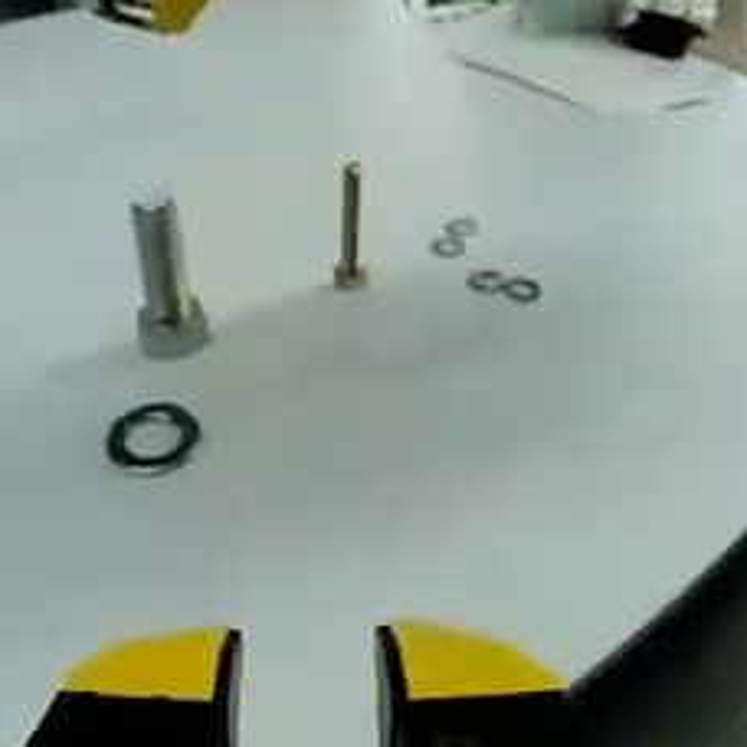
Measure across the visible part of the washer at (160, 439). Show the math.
Real size ≈ 3.7 cm
Edge pixels: (106, 439), (201, 439)
Size in pixels = 201 - 106 = 95 px
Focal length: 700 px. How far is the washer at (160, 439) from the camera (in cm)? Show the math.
Distance from the camera = focal length × real size / size in pixels = 700 × 3.7 / 95 = 27.3 cm
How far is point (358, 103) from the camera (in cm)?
58.0
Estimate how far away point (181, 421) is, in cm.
26.5
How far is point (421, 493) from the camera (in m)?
0.23
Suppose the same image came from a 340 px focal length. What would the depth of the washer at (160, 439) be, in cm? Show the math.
Distance from the camera = focal length × real size / size in pixels = 340 × 3.7 / 95 = 13.2 cm
